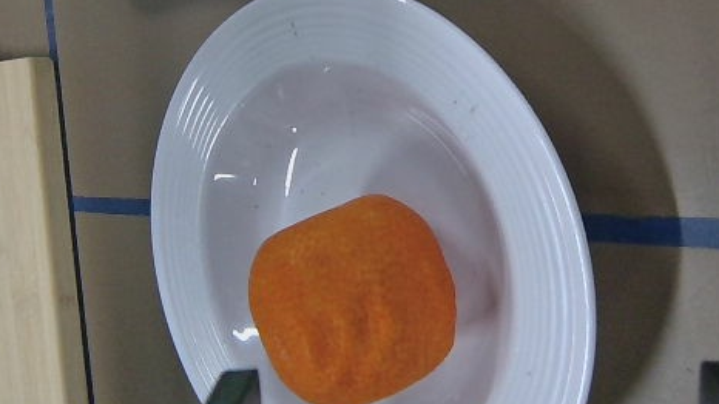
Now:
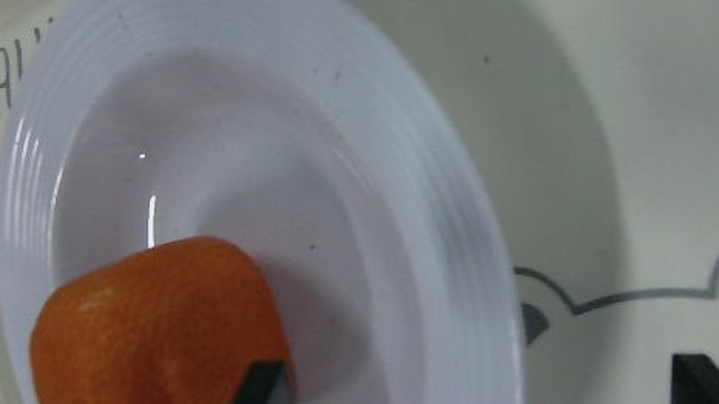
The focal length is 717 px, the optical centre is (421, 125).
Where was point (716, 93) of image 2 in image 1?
out of view
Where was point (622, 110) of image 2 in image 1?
out of view
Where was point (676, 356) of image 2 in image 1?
on the gripper
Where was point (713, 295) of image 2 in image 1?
out of view
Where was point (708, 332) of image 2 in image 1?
out of view
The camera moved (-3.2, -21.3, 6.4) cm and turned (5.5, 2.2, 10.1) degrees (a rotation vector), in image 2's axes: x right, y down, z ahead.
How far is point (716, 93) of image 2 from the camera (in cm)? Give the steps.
Same point in image 1: out of view, so can't triangulate
Estimated depth ≈ 16.6 cm
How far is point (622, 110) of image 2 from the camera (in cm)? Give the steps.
Same point in image 1: out of view, so can't triangulate
Estimated depth ≈ 17.8 cm
